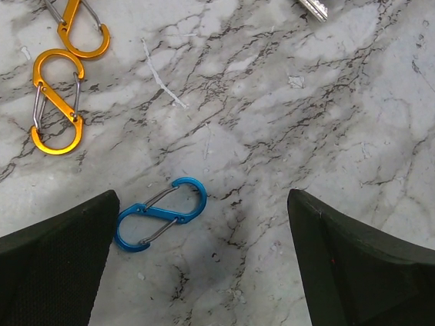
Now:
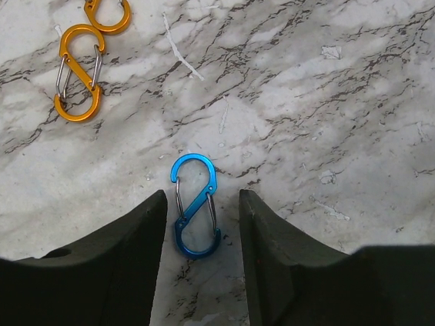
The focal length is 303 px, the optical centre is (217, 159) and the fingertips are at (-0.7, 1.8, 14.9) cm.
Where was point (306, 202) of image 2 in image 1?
[280, 216]
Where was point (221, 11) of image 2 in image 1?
[199, 40]
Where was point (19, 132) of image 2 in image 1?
out of view
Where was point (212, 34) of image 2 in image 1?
[191, 63]
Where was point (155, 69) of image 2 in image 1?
[137, 97]
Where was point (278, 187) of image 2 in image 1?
[257, 206]
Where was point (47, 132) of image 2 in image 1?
[22, 167]
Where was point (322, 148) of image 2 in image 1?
[292, 168]
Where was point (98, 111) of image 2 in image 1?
[81, 141]
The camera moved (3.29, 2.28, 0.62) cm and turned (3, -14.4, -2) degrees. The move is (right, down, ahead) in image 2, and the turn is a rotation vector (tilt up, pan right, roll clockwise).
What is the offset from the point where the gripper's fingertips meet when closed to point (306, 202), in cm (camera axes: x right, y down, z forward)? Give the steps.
Same point in image 1: (280, 216)
Lens distortion: small
Without the rotation = (280, 216) rotated by (-3, 14.4, 2) degrees = (364, 242)
Shift in x = 364 - 306 = 58 px
Pixels from centre = 364 - 217 = 147 px
Depth = (focal length * move right - pixels from centre * move ahead) / shift = (303 * 3.29 - 147 * 0.62) / 58 = (996.87 - 91.14) / 58 = 905.73 / 58 = 15.6 cm
Right of the camera = (x - centre x) * depth / focal length = (306 - 217) * 15.6 / 303 = 4.6 cm
Down from the camera = (y - centre y) * depth / focal length = (202 - 159) * 15.6 / 303 = 2.2 cm
Offset = (right, down, depth) - fingertips = (4.6, 2.2, 15.6) - (-0.7, 1.8, 14.9) = (5.3, 0.4, 0.7) cm
Between the fingers? no
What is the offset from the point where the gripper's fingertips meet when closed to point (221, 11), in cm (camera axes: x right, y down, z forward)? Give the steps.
Same point in image 1: (199, 40)
Lens distortion: small
Without the rotation = (199, 40) rotated by (-3, 14.4, 2) degrees = (279, 57)
Shift in x = 279 - 221 = 58 px
Pixels from centre = 279 - 217 = 62 px
Depth = (focal length * move right - pixels from centre * move ahead) / shift = (303 * 3.29 - 62 * 0.62) / 58 = (996.87 - 38.44) / 58 = 958.43 / 58 = 16.5 cm
Right of the camera = (x - centre x) * depth / focal length = (221 - 217) * 16.5 / 303 = 0.2 cm
Down from the camera = (y - centre y) * depth / focal length = (11 - 159) * 16.5 / 303 = -8.1 cm
Offset = (right, down, depth) - fingertips = (0.2, -8.1, 16.5) - (-0.7, 1.8, 14.9) = (0.9, -9.9, 1.6) cm
Between the fingers? no
